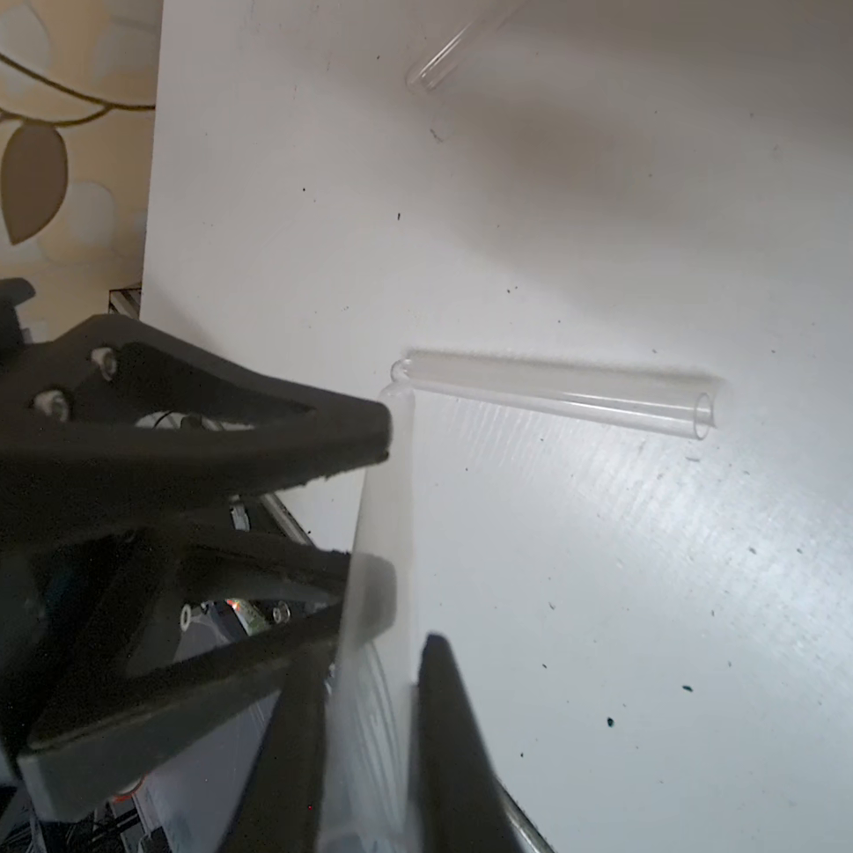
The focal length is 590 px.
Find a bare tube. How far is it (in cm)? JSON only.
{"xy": [608, 395], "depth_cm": 22.5}
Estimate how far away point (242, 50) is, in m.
0.39
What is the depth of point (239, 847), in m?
0.06
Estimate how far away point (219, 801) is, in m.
0.54
